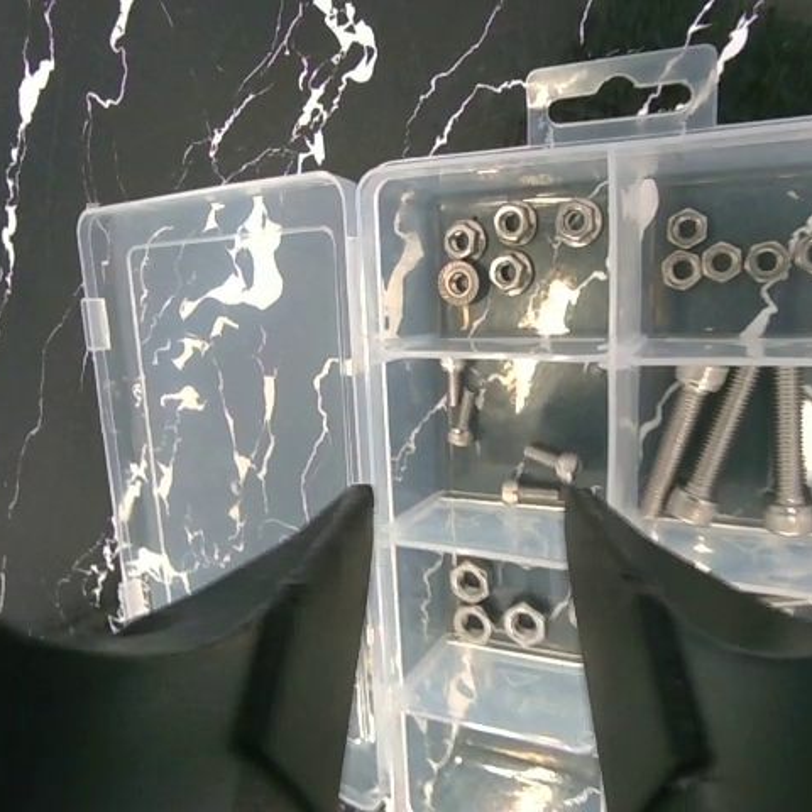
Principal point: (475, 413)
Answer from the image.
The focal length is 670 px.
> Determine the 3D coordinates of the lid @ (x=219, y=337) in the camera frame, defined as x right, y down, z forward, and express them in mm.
(-94, -28, 244)
